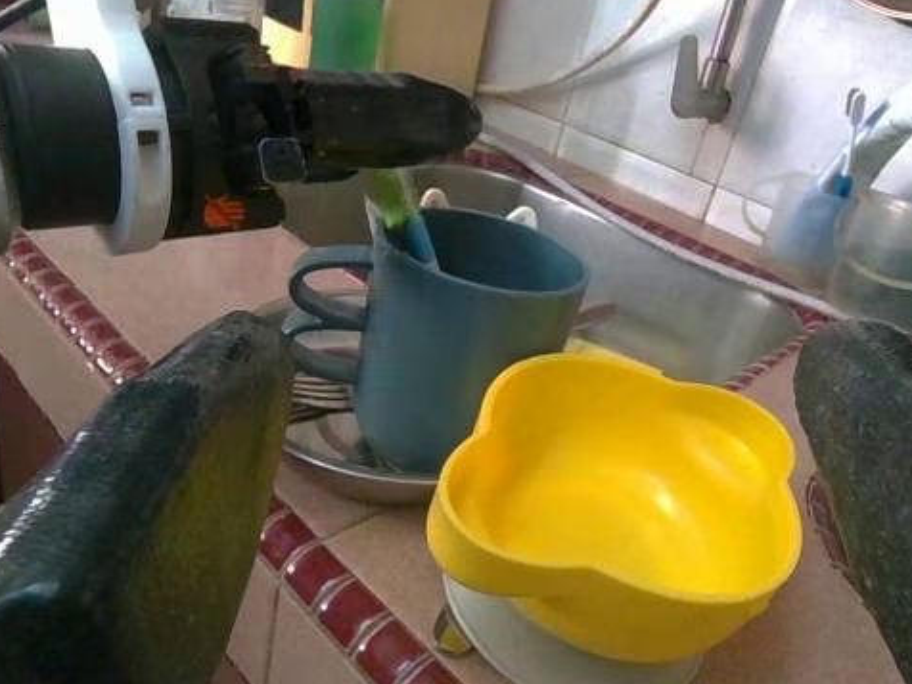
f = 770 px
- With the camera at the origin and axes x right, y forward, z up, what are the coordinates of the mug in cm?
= (-1.4, 27.1, -0.8)
